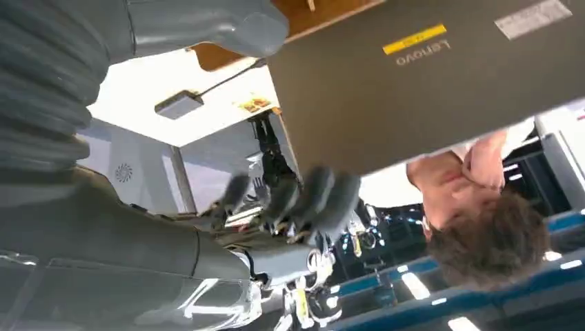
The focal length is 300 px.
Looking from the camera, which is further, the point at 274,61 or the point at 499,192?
the point at 499,192

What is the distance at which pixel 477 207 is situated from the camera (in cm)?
61.0

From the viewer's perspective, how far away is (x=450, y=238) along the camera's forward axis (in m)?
0.621

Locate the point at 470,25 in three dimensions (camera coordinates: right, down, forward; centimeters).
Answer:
(20.2, -16.2, 33.5)

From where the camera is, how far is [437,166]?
68.9cm

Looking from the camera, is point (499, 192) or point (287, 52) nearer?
point (287, 52)

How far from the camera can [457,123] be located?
29.8cm

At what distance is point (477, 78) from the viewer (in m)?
0.310

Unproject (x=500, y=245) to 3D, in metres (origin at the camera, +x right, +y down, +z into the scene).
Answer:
(0.393, 0.148, 0.560)

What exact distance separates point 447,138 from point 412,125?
0.035 m

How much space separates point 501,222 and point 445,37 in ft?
1.361

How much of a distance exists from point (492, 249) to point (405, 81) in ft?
1.408

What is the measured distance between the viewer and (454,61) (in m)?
0.324

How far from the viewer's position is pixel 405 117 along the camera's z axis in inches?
12.35

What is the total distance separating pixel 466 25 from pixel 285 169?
4.293 ft

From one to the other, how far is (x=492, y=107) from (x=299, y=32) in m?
0.215

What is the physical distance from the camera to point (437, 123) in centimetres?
30.3

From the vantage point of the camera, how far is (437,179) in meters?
0.677

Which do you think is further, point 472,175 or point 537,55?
point 472,175

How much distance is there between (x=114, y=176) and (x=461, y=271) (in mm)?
1486

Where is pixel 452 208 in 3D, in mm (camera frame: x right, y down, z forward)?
(344, 88, 640)
